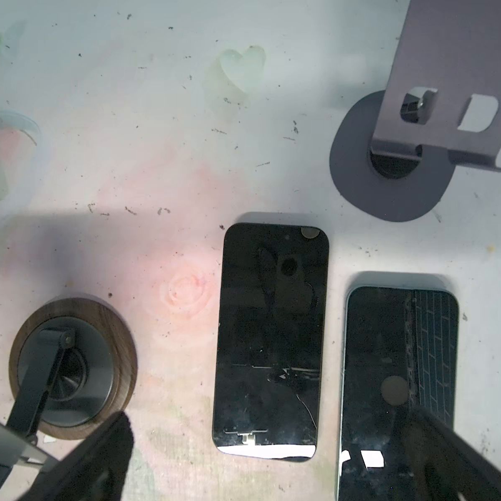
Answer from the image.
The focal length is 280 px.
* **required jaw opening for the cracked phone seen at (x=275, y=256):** 7.2 cm.
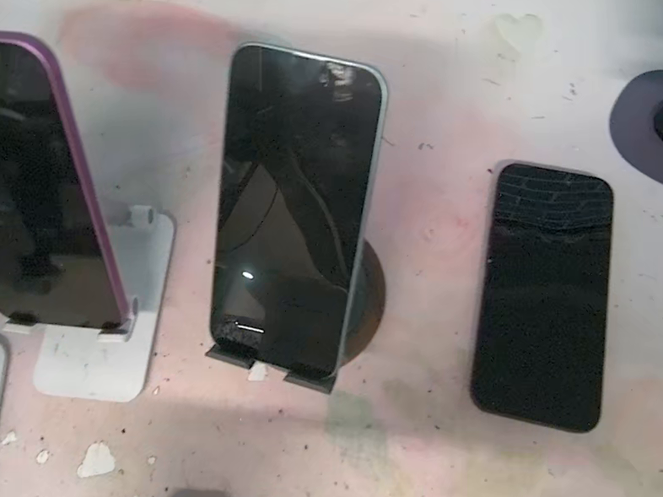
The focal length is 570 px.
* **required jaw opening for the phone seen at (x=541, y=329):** 7.3 cm.
